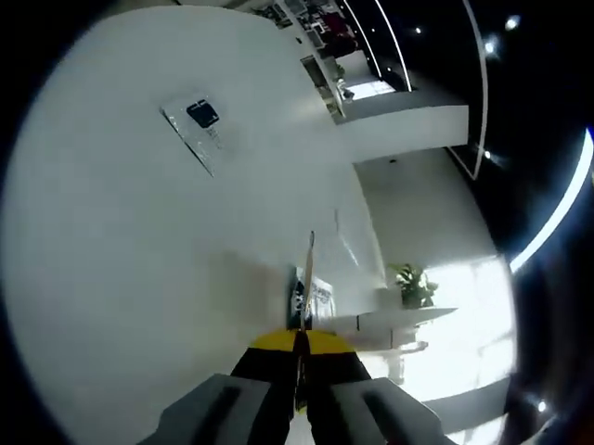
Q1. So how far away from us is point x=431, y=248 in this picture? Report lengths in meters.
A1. 2.243m.

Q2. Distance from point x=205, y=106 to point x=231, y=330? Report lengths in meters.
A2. 0.173m.

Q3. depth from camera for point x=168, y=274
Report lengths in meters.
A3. 0.084m.

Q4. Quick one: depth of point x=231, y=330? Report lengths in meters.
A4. 0.114m.

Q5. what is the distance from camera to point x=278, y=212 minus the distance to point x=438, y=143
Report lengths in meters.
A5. -1.808m.

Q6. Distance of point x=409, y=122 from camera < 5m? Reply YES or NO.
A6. YES.

